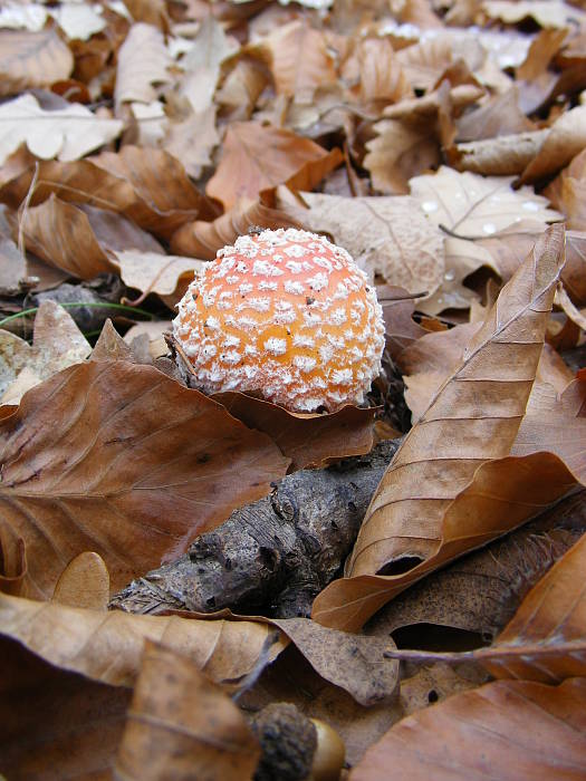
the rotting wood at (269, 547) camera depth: 156mm
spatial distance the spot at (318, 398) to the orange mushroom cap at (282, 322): 16mm
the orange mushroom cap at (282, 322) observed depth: 170mm
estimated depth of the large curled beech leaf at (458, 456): 153mm
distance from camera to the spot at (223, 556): 153mm
